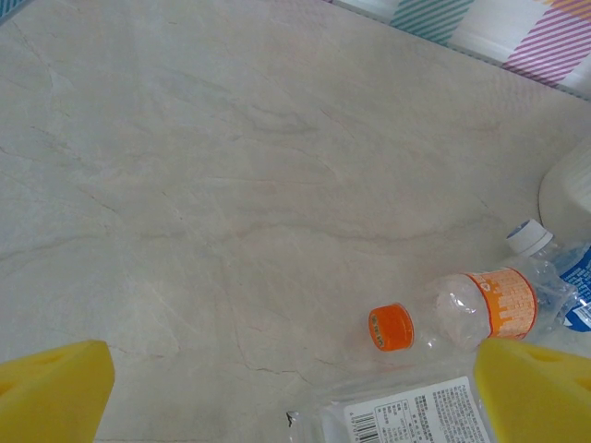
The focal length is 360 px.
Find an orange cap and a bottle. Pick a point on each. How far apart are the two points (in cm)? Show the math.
Orange cap: at (391, 323), depth ≈ 24.4 cm
Bottle: at (515, 300), depth ≈ 24.9 cm
Difference across the image ≈ 9.0 cm
Depth difference = 24.9 − 24.4 = 0.5 cm
Distance = √(difference across the image² + depth difference²) = √(9.0² + 0.5²) = 9.0 cm
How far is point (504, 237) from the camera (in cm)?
35.3
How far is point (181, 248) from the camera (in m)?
0.280
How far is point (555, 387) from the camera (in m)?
0.066
